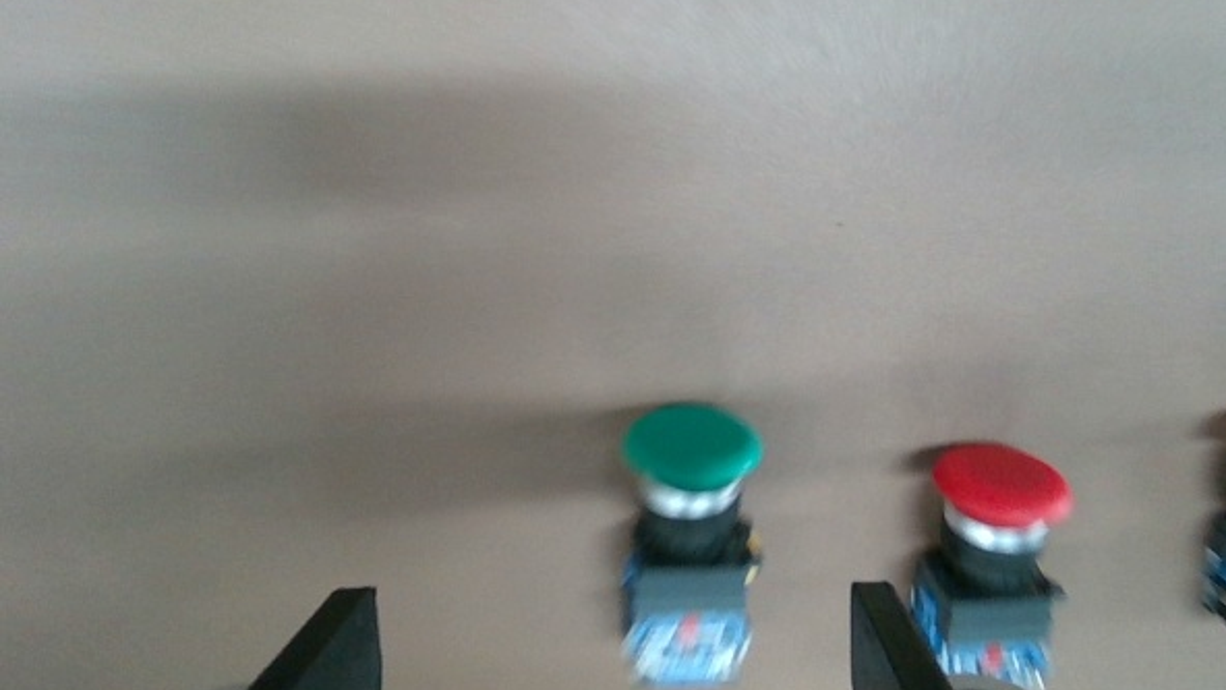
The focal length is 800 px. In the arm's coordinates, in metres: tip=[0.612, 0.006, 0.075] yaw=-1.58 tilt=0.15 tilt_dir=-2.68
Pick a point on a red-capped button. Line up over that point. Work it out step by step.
Red-capped button: pixel (999, 521)
Where the gripper would land: (610, 441)
Gap right in the picture ≈ 0.107 m
Gap up in the picture ≈ -0.016 m
Picture right, in the arm's axes = (cos(yaw), sin(yaw)) = (cos(-1.58), sin(-1.58)) = (-0.009, -1.000)
Picture up, in the arm's axes = (-sin(yaw), cos(yaw)) = (1.000, -0.009)
Move = gap right × picture right + gap up × picture up = 0.107 × (-0.009, -1.000) + (-0.016) × (1.000, -0.009) = (-0.017, -0.107) m
Target = tip + move = (0.612, 0.006) + (-0.017, -0.107) = (0.595, -0.101) m
Distance to move = √((-0.017)² + (-0.107)²) = 0.108 m
Lined up already (within 0.02 m)? 0.108 ≥ 0.02, so no
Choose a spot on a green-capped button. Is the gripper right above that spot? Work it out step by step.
Green-capped button: pixel (690, 535)
Where the gripper would land: (610, 441)
Gap right in the picture ≈ 0.021 m
Gap up in the picture ≈ -0.017 m
Picture right, in the arm's axes = (cos(yaw), sin(yaw)) = (cos(-1.58), sin(-1.58)) = (-0.009, -1.000)
Picture up, in the arm's axes = (-sin(yaw), cos(yaw)) = (1.000, -0.009)
Move = gap right × picture right + gap up × picture up = 0.021 × (-0.009, -1.000) + (-0.017) × (1.000, -0.009) = (-0.017, -0.021) m
Target = tip + move = (0.612, 0.006) + (-0.017, -0.021) = (0.595, -0.015) m
Distance to move = √((-0.017)² + (-0.021)²) = 0.027 m
Lined up (within 0.02 m)? 0.027 ≥ 0.02, so no
